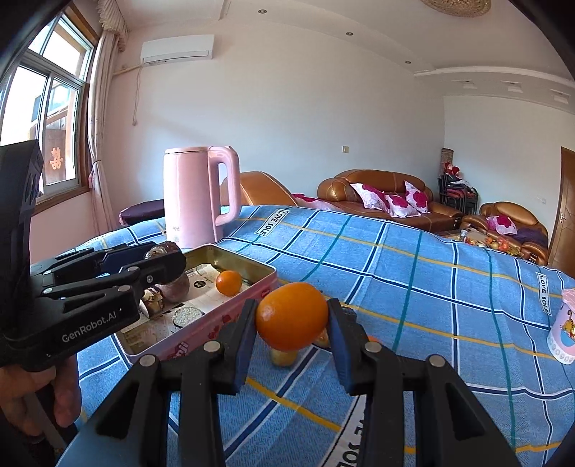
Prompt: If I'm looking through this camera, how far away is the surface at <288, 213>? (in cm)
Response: About 50.6 centimetres

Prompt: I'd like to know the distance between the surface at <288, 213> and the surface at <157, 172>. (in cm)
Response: About 207.9 centimetres

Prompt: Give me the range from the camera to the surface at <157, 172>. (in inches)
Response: About 74.8 inches

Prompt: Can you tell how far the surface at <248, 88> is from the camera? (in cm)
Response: About 191.7 centimetres

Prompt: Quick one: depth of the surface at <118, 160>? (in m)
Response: About 1.650 metres

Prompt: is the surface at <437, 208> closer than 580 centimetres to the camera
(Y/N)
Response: Y

